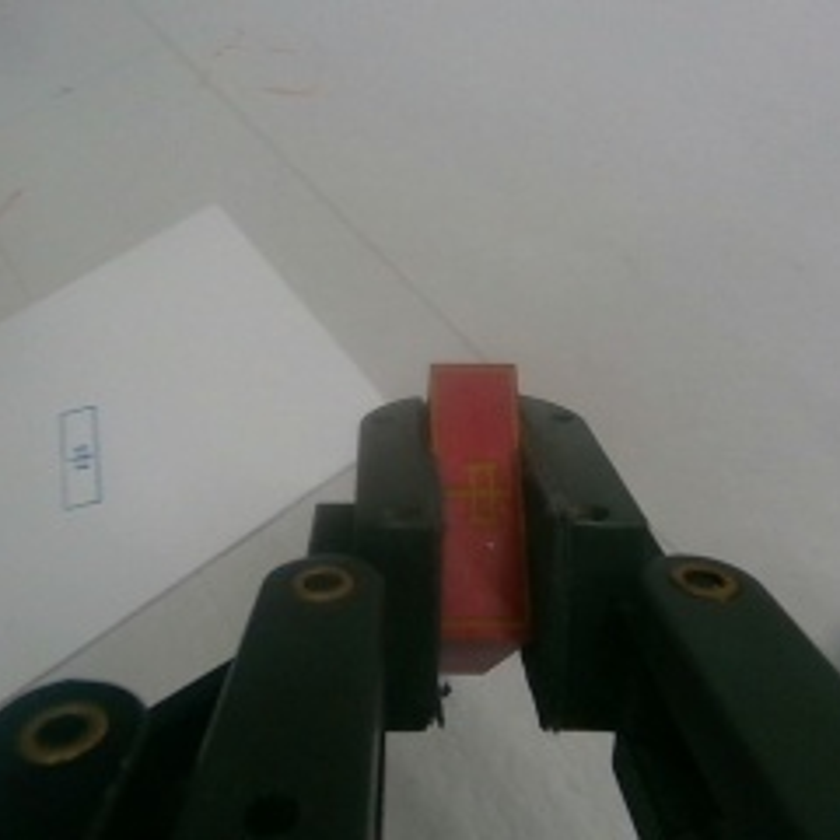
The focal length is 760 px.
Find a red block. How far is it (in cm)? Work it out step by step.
Pixel: (474, 390)
Edges: (472, 364), (487, 671)
Size in the image = sqrt((487 - 472)^2 + (671 - 364)^2) = 307 px
Actual size ≈ 3.9 cm
Depth = focal length * actual size / size in the image = 760 * 3.9 / 307 = 9.7 cm
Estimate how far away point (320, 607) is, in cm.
6.8
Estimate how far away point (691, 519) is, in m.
0.178
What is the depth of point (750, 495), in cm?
18.0
